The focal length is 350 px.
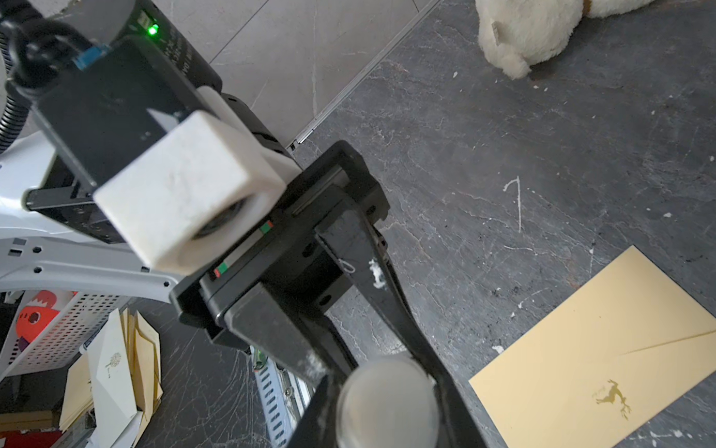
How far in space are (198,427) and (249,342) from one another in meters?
0.554

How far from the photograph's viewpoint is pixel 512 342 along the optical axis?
14.85 inches

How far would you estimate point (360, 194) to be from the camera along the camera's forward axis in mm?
169

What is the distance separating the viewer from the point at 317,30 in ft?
2.063

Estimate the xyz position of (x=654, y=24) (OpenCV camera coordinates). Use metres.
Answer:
(0.366, -0.230, 0.378)

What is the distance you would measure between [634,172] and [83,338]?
1046 millimetres

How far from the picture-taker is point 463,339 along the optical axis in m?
0.407

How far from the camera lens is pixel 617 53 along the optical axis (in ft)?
1.292

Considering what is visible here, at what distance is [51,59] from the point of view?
0.091 meters

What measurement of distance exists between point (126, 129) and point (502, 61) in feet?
1.506

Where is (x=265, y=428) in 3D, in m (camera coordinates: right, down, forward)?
(-0.125, 0.264, 0.523)

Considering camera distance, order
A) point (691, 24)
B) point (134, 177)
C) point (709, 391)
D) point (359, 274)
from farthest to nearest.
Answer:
point (691, 24) > point (709, 391) > point (359, 274) > point (134, 177)

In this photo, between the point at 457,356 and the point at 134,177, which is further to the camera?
the point at 457,356

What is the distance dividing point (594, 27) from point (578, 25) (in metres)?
0.022

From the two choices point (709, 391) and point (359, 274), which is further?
point (709, 391)

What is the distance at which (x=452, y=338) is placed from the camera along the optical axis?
1.362ft

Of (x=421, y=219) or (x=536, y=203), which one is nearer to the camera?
(x=536, y=203)

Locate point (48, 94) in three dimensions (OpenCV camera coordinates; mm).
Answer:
(-68, -28, 82)

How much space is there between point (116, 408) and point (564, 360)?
2.389ft

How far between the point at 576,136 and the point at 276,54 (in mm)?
517

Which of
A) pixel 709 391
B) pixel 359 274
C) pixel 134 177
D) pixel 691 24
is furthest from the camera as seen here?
pixel 691 24

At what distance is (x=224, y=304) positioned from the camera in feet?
0.486

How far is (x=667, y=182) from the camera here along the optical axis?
0.333m
